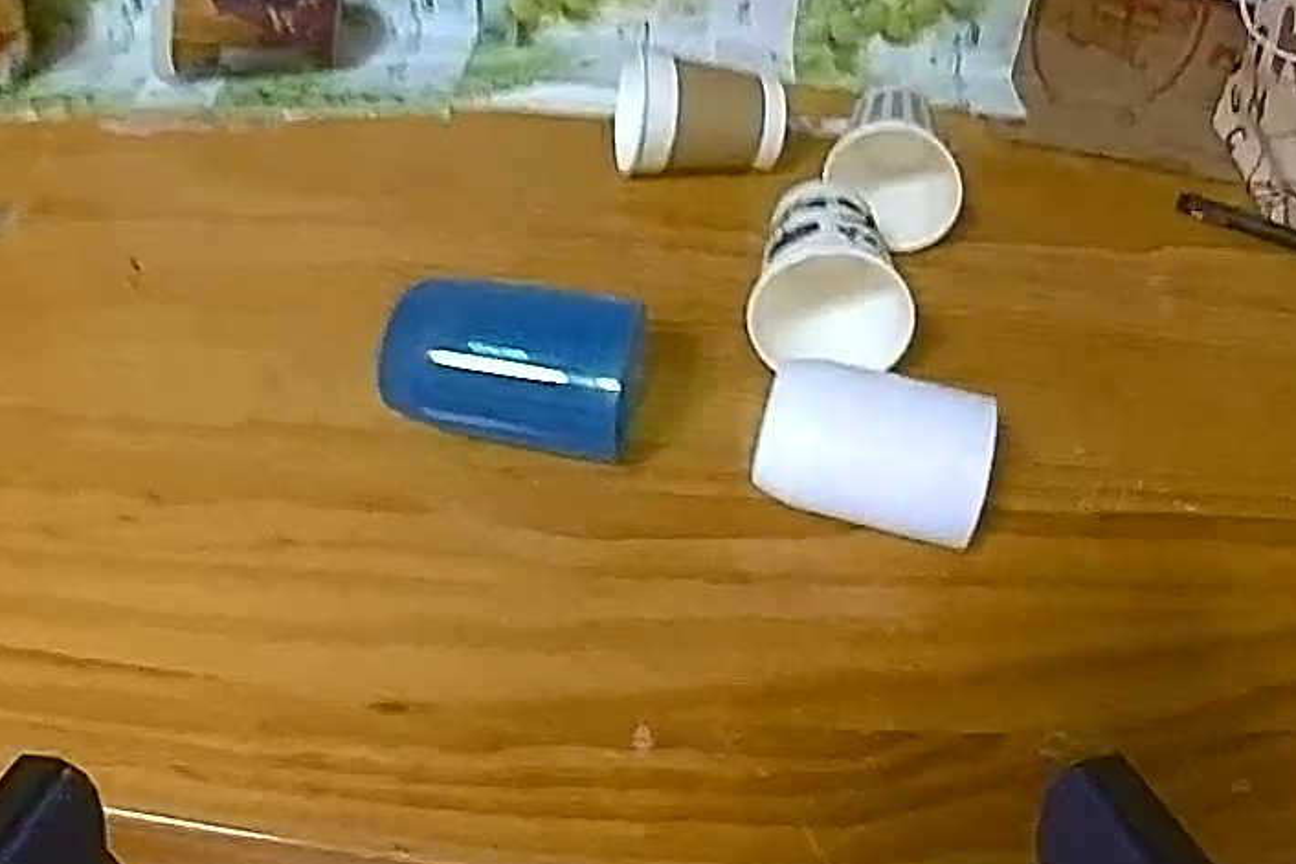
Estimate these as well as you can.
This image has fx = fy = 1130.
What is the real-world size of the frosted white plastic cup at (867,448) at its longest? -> About 9.0 cm
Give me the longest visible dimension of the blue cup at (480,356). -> About 10.2 cm
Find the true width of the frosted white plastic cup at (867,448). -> About 6.0 cm
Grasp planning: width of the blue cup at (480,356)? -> About 6.4 cm
